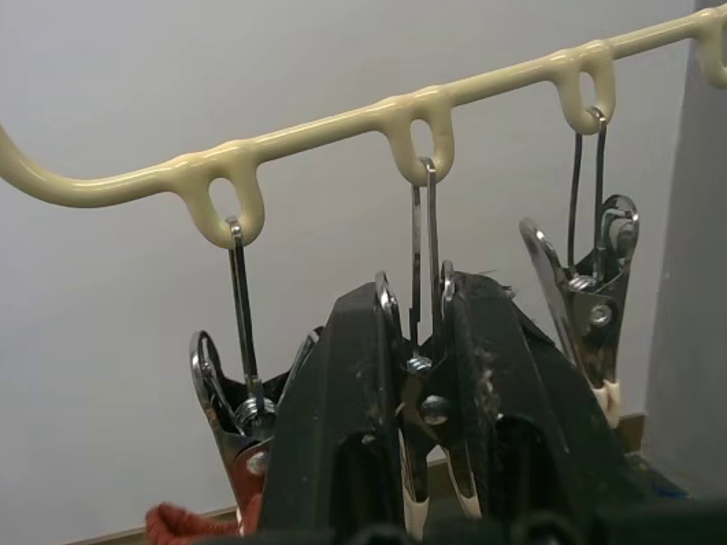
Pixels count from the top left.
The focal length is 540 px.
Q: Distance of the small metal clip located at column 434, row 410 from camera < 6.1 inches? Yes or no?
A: yes
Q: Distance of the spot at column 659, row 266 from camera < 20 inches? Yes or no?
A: no
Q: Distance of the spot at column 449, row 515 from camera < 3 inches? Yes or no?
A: no
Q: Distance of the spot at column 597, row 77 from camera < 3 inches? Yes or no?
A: no
